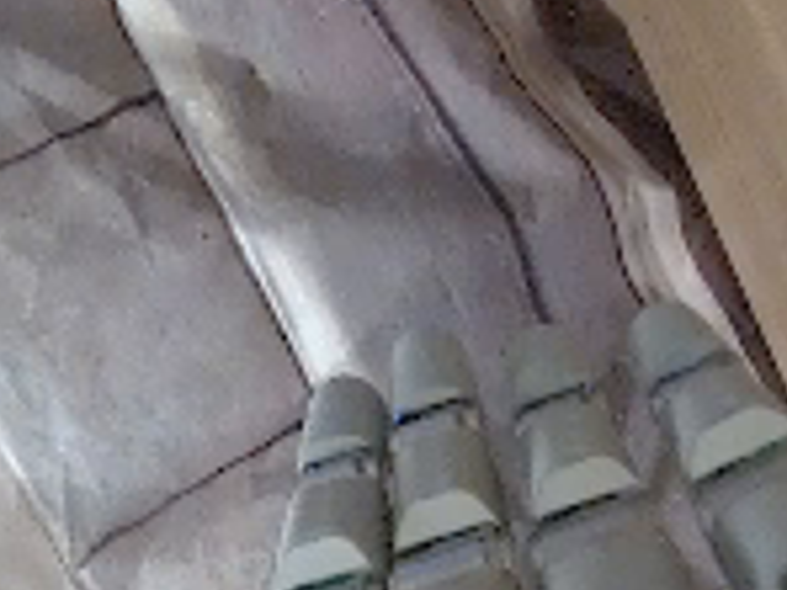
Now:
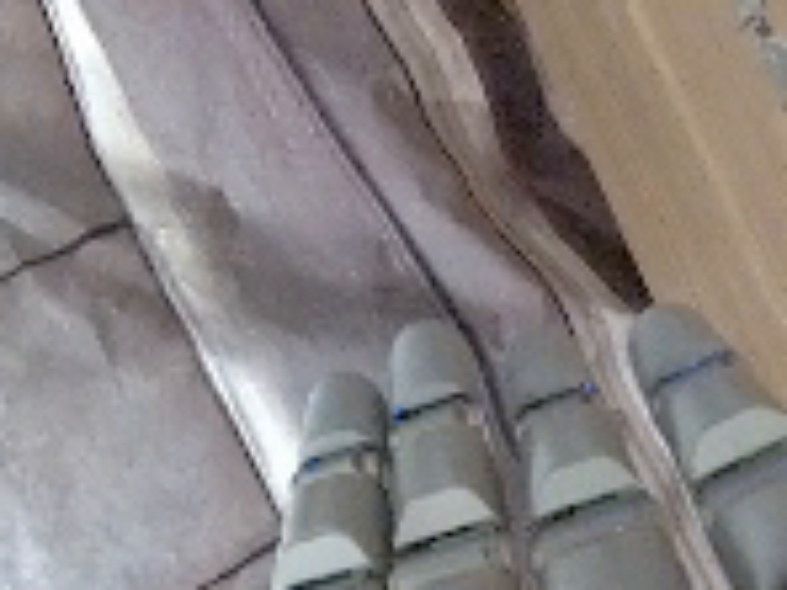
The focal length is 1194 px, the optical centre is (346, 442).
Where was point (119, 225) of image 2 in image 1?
[149, 98]
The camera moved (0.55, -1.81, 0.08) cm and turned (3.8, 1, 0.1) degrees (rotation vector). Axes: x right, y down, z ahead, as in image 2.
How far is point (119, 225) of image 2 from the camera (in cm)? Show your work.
Same point in image 1: (149, 98)
Lens distortion: small, but non-square pixels can throw off triangulation
Depth by eye ≈ 61.1 cm
